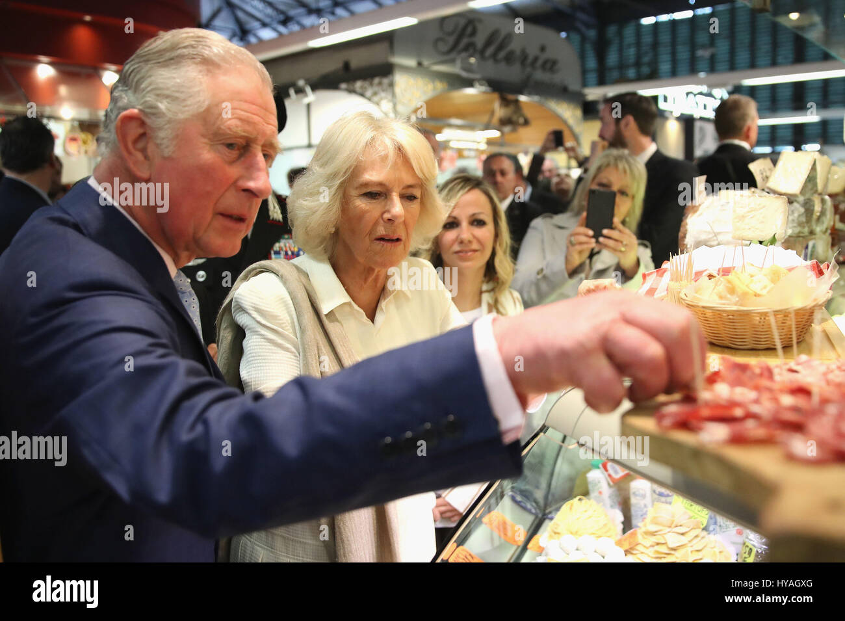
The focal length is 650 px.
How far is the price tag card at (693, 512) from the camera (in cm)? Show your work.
Endpoints: (673, 495), (708, 521)
Physical size ~ 12.0 cm
Size in pixels = sqrt((708 - 673)**2 + (521 - 495)**2) = 44 px
Depth = focal length * physical size / size in pixels = 650 * 12.0 / 44 = 177.3 cm
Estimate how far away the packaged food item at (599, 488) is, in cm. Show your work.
Endpoints: (599, 468), (603, 506)
Physical size ~ 11.5 cm
Size in pixels = sqrt((603 - 599)**2 + (506 - 468)**2) = 38 px
Depth = focal length * physical size / size in pixels = 650 * 11.5 / 38 = 196.7 cm
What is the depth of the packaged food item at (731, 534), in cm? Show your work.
Endpoints: (716, 515), (741, 551)
Physical size ~ 11.6 cm
Size in pixels = sqrt((741 - 716)**2 + (551 - 515)**2) = 44 px
Depth = focal length * physical size / size in pixels = 650 * 11.6 / 44 = 171.4 cm
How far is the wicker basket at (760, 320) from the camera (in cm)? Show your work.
Endpoints: (681, 301), (827, 299)
Physical size ~ 26.8 cm
Size in pixels = sqrt((827 - 681)**2 + (301 - 299)**2) = 146 px
Depth = focal length * physical size / size in pixels = 650 * 26.8 / 146 = 119.3 cm
